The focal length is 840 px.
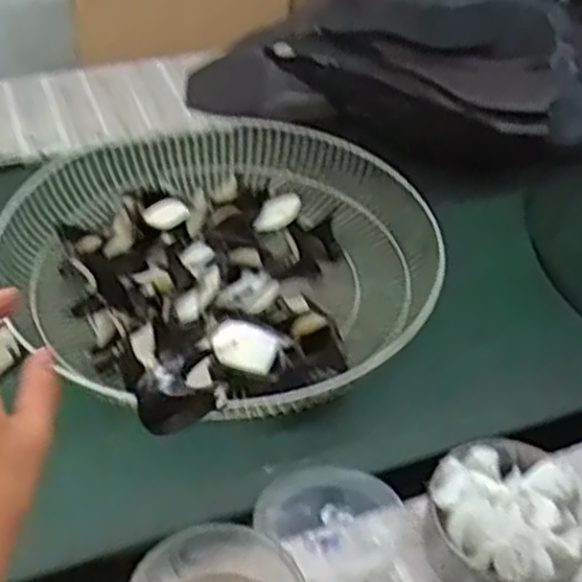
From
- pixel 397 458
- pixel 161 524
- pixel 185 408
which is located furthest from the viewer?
pixel 397 458

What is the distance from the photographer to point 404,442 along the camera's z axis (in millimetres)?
875

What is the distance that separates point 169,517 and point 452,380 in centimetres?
31.5

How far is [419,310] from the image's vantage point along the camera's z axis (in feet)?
2.639

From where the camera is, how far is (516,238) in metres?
0.853

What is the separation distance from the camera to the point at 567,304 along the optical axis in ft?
2.655

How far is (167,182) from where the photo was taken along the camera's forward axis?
970 millimetres

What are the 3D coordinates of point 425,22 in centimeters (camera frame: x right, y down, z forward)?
(17.5, -34.9, 108.4)

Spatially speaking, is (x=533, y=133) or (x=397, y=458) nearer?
(x=397, y=458)

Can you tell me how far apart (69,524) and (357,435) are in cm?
30.0

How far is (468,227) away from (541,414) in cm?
20.2

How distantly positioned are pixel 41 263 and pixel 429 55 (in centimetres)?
52.8

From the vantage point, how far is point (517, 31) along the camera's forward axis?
1.038 meters

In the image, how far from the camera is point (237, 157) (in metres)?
1.027

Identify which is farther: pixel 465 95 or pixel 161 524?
pixel 465 95

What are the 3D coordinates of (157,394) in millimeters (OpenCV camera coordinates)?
(-90, 69, 562)

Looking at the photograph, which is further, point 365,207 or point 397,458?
point 365,207

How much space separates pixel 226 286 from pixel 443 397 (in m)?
0.254

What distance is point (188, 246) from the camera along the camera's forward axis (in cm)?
88.4

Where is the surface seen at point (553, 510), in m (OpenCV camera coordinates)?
(0.196, 0.164, 0.617)

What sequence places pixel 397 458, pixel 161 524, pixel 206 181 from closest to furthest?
pixel 161 524 → pixel 397 458 → pixel 206 181

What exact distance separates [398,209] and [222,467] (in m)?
0.371

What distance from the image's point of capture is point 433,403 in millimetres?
867
